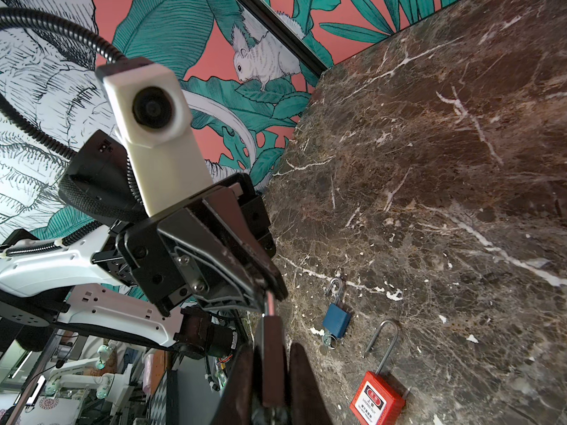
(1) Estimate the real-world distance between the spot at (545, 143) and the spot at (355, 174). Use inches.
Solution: Looks like 9.5 inches.
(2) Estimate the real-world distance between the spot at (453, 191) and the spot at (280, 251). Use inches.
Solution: Looks like 13.9 inches.
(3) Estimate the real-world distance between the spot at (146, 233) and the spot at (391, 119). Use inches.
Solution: Looks like 17.5 inches.
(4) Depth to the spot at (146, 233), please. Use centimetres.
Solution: I'd say 13.9 centimetres.
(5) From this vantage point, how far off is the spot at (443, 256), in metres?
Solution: That's 0.282 metres.
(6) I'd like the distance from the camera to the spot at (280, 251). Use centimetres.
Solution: Its depth is about 56.1 centimetres.
